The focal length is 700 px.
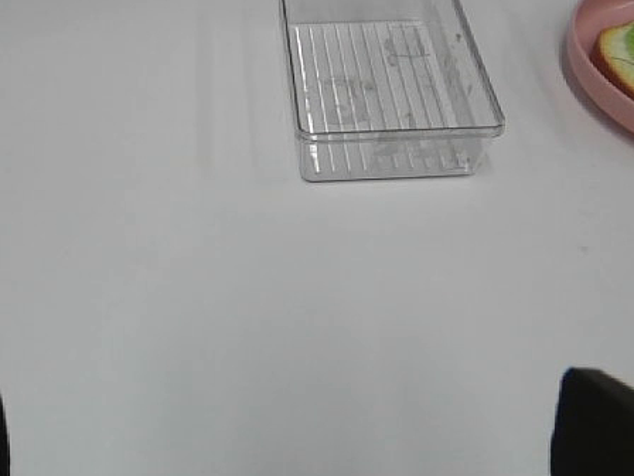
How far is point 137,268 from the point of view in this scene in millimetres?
417

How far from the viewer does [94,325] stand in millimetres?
391

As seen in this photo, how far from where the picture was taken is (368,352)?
1.299 ft

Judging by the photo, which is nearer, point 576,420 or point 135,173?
point 576,420

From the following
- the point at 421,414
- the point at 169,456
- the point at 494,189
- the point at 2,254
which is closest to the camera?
the point at 169,456

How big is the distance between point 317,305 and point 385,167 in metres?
0.11

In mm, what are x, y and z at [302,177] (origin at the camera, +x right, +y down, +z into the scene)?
(-10, -41, 474)

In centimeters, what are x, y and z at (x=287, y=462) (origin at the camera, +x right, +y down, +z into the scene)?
(-1.5, 11.3, 35.2)

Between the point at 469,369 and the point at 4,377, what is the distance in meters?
0.25

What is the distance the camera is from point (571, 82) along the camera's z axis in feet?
1.82

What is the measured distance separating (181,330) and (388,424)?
125mm

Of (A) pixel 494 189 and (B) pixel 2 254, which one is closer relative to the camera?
(B) pixel 2 254

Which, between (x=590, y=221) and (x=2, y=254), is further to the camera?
(x=590, y=221)

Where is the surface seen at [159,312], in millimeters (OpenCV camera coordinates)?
(-91, 43, 399)

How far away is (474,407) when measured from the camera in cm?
38.1

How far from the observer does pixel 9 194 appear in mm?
443

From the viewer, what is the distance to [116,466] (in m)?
0.34

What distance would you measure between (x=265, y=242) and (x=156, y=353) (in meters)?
0.10

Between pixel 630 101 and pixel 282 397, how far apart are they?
317 millimetres

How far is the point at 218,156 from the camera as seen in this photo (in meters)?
0.48

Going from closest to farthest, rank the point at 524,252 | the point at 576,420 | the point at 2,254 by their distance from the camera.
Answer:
1. the point at 576,420
2. the point at 2,254
3. the point at 524,252

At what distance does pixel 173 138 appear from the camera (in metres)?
0.49

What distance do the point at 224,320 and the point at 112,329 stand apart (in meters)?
0.06
